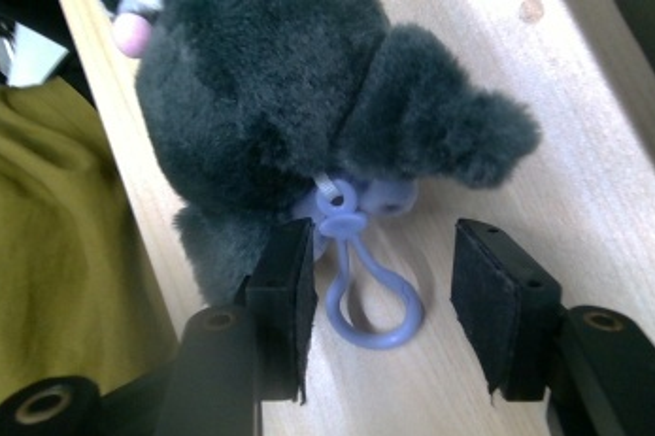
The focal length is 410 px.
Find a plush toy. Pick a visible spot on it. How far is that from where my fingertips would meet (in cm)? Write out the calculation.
Where the fingertips would meet: pixel (381, 250), depth ~ 11.2 cm
Plush toy: pixel (297, 93), depth ~ 8.5 cm
Ahead = object depth - fingertip depth = 8.5 - 11.2 = -2.7 cm
Right of the fingertips ~ -1.9 cm
Down from the fingertips ~ -3.4 cm
Distance = sqrt(ahead**2 + right**2 + down**2) = sqrt((-2.7)**2 + (-1.9)**2 + (-3.4)**2) = 4.7 cm
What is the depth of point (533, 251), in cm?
10.9
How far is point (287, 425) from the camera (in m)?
0.140
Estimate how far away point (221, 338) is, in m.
0.064
